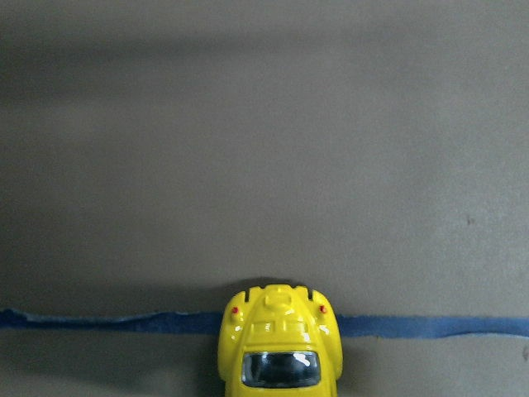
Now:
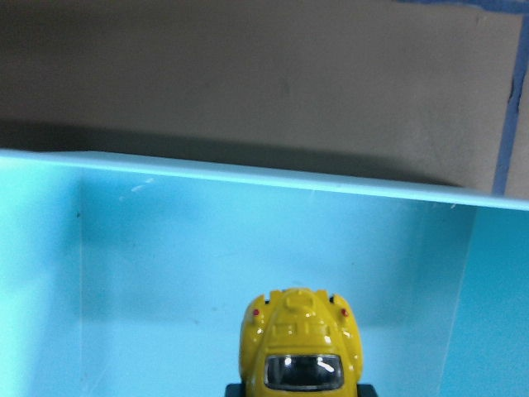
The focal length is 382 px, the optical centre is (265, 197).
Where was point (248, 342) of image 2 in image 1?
moved
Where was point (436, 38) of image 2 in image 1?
[452, 384]
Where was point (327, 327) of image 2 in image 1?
moved
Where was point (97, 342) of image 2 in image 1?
out of view
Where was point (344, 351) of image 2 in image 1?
moved
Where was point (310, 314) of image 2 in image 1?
moved
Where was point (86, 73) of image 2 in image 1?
out of view
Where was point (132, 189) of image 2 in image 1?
out of view
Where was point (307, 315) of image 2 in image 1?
moved
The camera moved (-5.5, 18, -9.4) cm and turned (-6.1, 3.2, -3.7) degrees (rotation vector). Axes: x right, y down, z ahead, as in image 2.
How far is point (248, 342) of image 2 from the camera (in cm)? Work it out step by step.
In image 1: it moved, so can't triangulate
Estimated depth: about 13.2 cm
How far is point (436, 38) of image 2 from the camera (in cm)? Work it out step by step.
In image 1: (452, 384)
Lens distortion: small
With the camera's turn undone = (452, 384) rotated by (6.1, -3.2, 3.7) degrees = (408, 342)
Disparity in y = 342 - 38 = 304 px
Pixels from centre = 342 - 197 = 145 px
Depth = (focal length * move down - pixels from centre * move ahead) / disparity = (382 * 18 - 145 * (-9.4)) / 304 = (6876 - (-1363)) / 304 = 8239 / 304 = 27.1 cm
